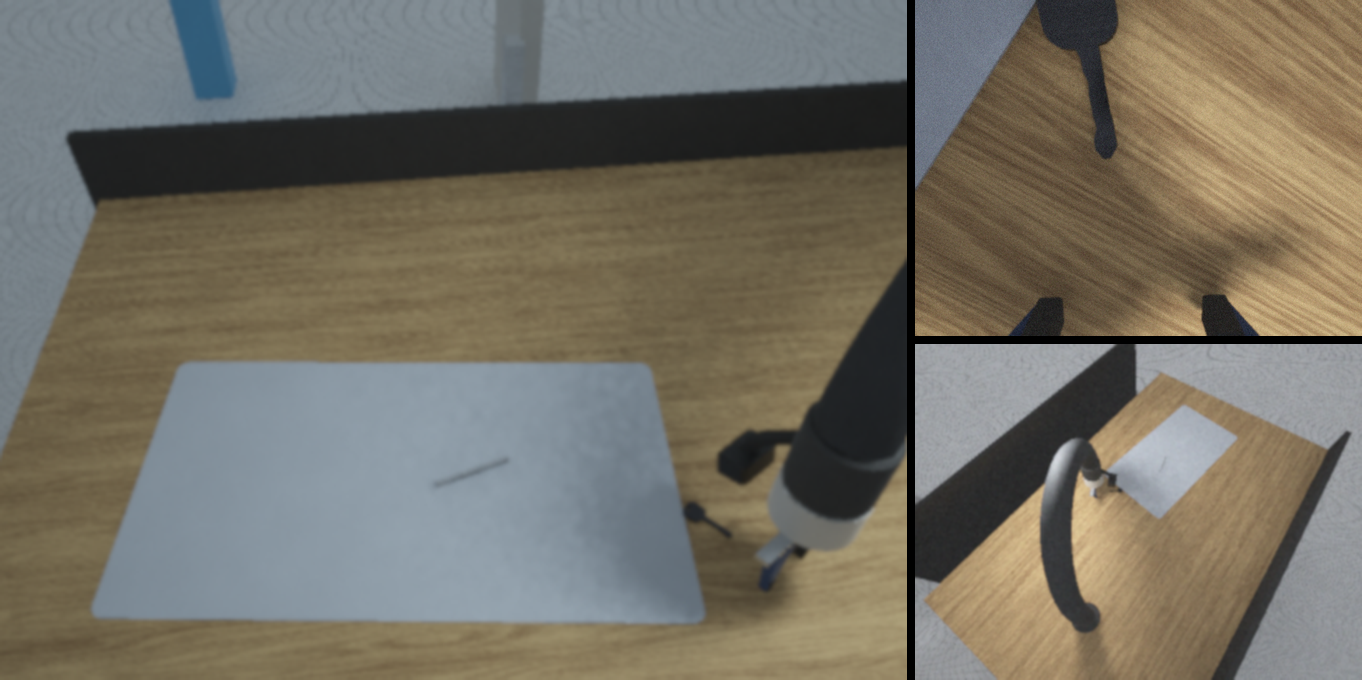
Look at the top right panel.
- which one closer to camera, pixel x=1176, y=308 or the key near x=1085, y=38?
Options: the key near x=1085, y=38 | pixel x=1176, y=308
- the key near x=1085, y=38
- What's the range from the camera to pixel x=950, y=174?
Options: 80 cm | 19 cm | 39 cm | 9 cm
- 9 cm
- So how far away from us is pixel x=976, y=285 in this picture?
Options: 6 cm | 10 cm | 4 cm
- 10 cm
